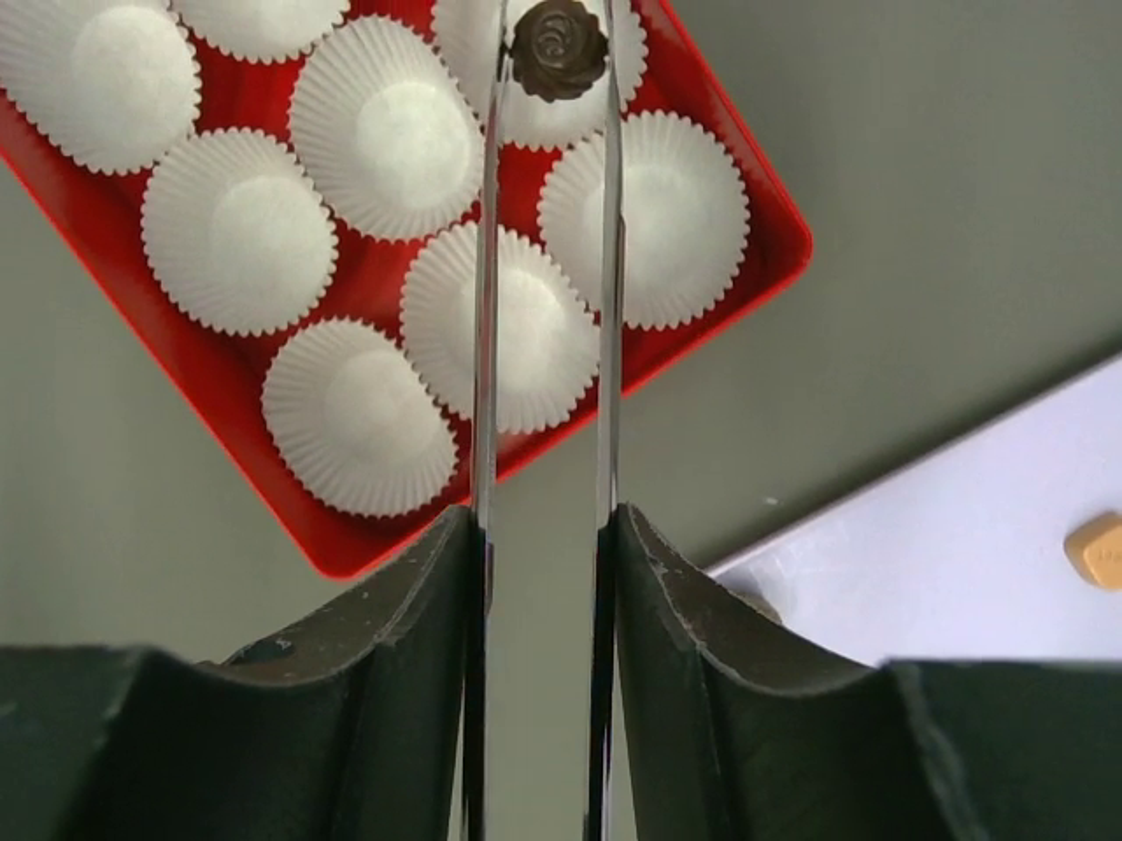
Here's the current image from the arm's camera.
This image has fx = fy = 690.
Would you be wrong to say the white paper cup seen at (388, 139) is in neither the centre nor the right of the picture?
no
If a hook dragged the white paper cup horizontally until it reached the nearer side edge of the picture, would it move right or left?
left
